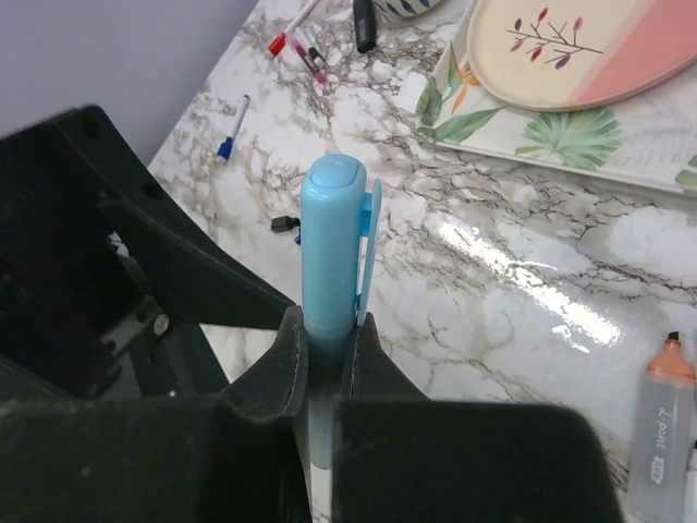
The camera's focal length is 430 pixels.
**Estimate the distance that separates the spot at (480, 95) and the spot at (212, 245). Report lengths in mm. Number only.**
306

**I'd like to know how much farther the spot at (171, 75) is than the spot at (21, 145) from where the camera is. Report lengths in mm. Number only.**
580

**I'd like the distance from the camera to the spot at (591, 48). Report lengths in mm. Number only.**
321

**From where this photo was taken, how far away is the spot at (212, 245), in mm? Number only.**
170

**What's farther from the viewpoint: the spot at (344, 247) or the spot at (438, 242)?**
spot at (438, 242)

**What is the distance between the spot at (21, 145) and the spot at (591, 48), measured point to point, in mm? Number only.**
366

